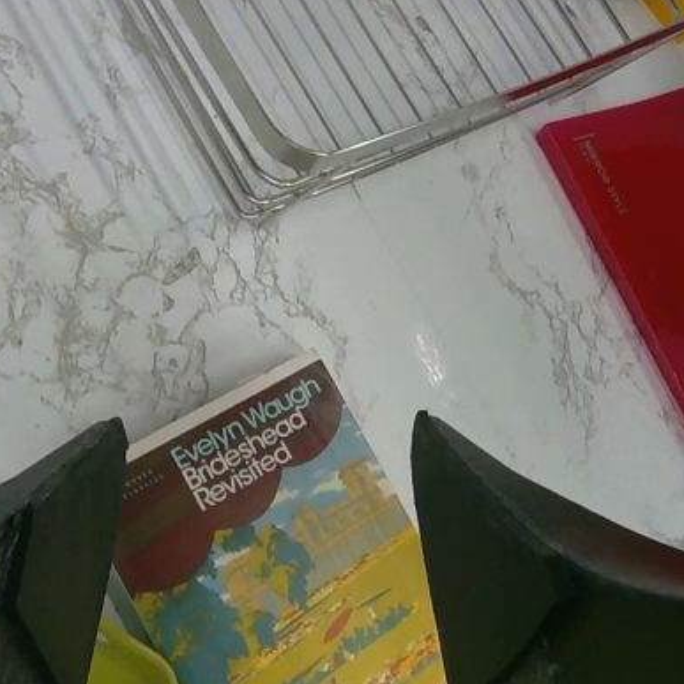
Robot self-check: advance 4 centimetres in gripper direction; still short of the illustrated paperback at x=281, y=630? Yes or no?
No.
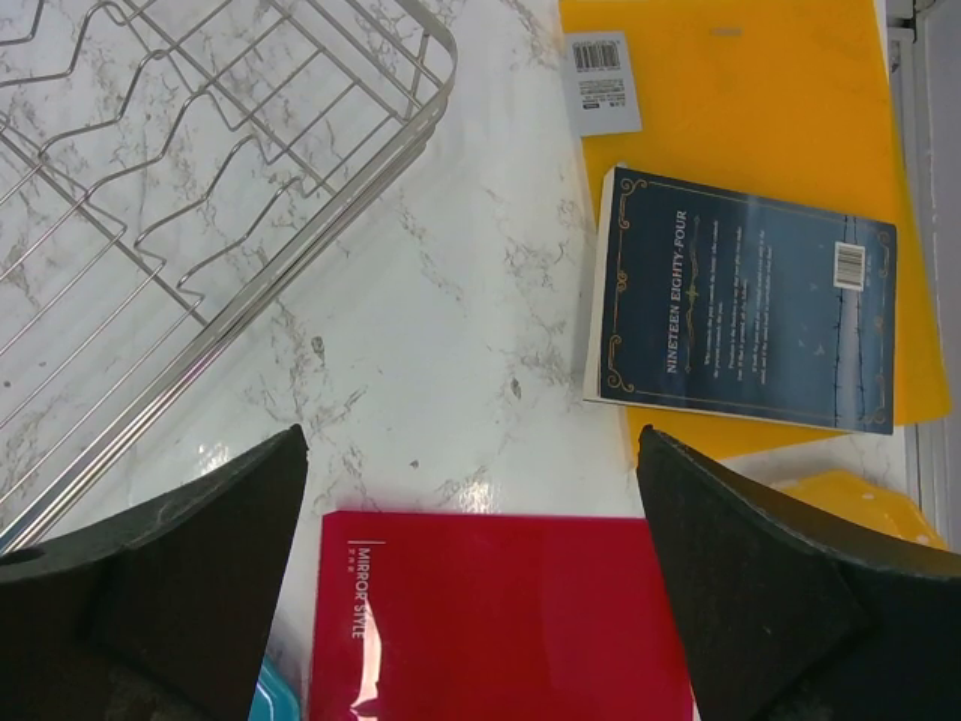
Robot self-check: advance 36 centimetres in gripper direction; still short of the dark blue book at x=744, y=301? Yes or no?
No.
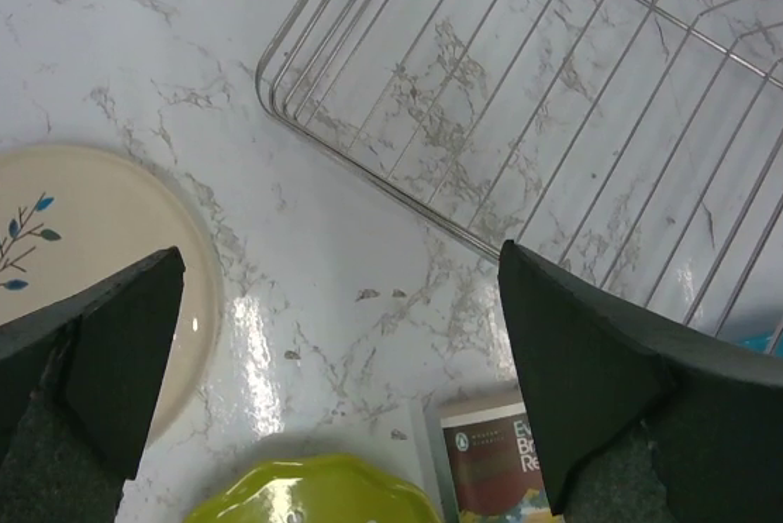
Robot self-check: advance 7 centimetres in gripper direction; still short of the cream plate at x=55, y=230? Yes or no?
Yes.
